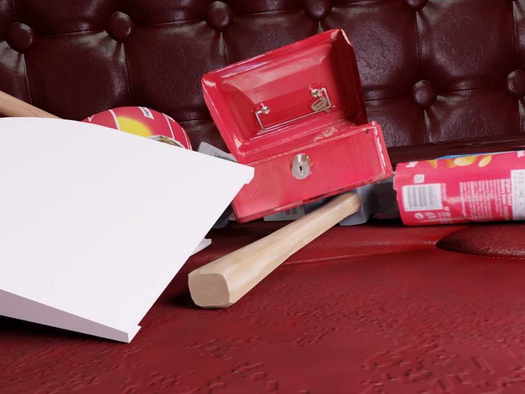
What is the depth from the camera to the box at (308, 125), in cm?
50.9
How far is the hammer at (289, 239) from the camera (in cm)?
47.2
